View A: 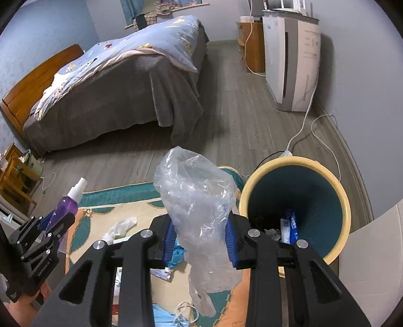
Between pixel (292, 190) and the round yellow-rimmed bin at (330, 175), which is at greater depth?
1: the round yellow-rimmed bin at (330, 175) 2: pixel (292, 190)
2
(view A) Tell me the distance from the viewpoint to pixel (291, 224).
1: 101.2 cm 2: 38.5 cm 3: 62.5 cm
2
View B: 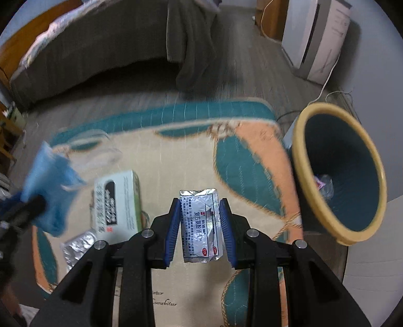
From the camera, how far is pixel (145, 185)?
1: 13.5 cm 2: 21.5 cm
2
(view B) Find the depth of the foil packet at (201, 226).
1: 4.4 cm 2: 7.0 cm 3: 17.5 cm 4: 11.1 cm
4
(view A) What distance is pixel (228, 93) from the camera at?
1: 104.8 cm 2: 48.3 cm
1
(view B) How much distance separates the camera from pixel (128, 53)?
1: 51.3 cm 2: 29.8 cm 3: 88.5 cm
1
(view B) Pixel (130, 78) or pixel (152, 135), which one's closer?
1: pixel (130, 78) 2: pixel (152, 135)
2
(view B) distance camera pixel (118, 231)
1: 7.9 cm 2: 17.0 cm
2
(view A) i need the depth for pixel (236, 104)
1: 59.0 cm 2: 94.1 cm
2
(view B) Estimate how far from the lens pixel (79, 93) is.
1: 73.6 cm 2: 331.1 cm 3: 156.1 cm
1
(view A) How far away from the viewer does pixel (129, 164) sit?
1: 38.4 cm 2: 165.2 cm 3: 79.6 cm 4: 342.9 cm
3
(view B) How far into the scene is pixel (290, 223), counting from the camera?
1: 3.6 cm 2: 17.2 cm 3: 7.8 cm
2
